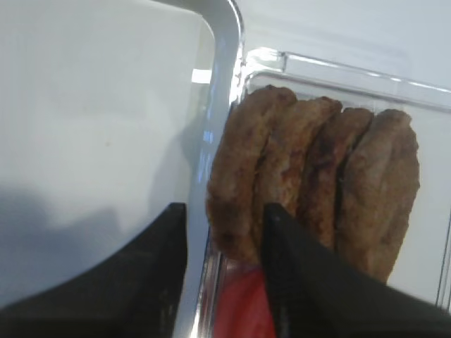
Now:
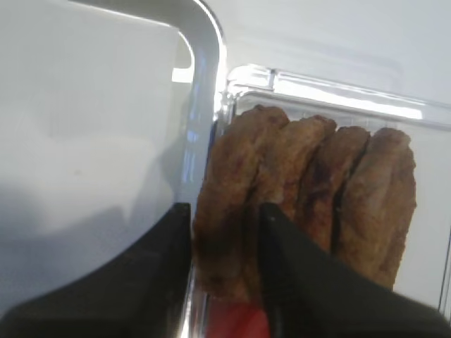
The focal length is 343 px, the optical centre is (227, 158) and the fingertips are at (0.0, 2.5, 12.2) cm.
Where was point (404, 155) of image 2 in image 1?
[405, 134]
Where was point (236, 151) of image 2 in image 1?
[247, 122]
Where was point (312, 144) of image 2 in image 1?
[318, 121]
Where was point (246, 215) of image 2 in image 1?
[256, 182]
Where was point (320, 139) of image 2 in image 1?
[326, 117]
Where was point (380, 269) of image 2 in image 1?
[382, 241]
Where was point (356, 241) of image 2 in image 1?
[357, 208]
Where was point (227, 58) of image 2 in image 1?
[245, 43]
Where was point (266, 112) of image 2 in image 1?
[276, 91]
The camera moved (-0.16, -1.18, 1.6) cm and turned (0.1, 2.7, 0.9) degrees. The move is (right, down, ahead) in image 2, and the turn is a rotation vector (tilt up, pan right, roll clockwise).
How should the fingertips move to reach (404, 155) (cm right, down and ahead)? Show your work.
In image 1: (405, 134)
Lens distortion: small
Without the rotation = (405, 134) rotated by (-0.1, -2.7, -0.9) degrees = (385, 133)
Parallax in y = 133 − 155 = -22 px
Pixels from centre = 133 − 158 = -25 px
Depth = (focal length × move down − pixels from centre × move ahead) / parallax = (343 × (-1.18) − (-25) × 1.6) / (-22) = (-404.74 − (-40)) / (-22) = -364.74 / (-22) = 16.6 cm
Right of the camera = (x − centre x) × depth / focal length = (404 − 227) × 16.6 / 343 = 8.6 cm
Down from the camera = (y − centre y) × depth / focal length = (155 − 158) × 16.6 / 343 = -0.1 cm
From the fingertips = (right, down, depth) − fingertips = (8.6, -0.1, 16.6) − (0.0, 2.5, 12.2) = (8.6, -2.6, 4.4) cm
Between the fingers? no
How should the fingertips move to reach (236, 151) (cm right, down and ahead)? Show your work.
In image 1: (247, 122)
Lens distortion: small
Without the rotation = (247, 122) rotated by (-0.1, -2.7, -0.9) degrees = (230, 122)
Parallax in y = 122 − 151 = -29 px
Pixels from centre = 122 − 158 = -36 px
Depth = (focal length × move down − pixels from centre × move ahead) / parallax = (343 × (-1.18) − (-36) × 1.6) / (-29) = (-404.74 − (-57.6)) / (-29) = -347.14 / (-29) = 12.0 cm
Right of the camera = (x − centre x) × depth / focal length = (236 − 227) × 12.0 / 343 = 0.3 cm
Down from the camera = (y − centre y) × depth / focal length = (151 − 158) × 12.0 / 343 = -0.2 cm
From the fingertips = (right, down, depth) − fingertips = (0.3, -0.2, 12.0) − (0.0, 2.5, 12.2) = (0.3, -2.7, -0.2) cm
Between the fingers? no
